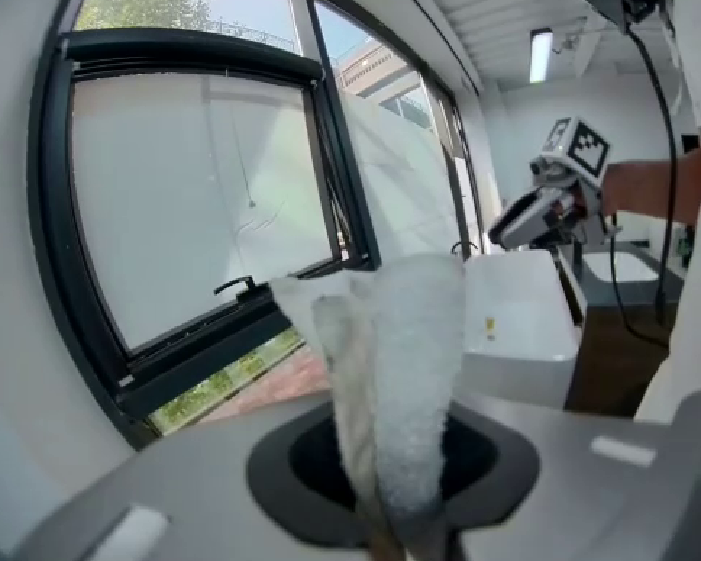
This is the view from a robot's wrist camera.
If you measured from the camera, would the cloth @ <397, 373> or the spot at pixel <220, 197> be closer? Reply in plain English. The nearer to the camera, of the cloth @ <397, 373> and the spot at pixel <220, 197>, is the cloth @ <397, 373>.
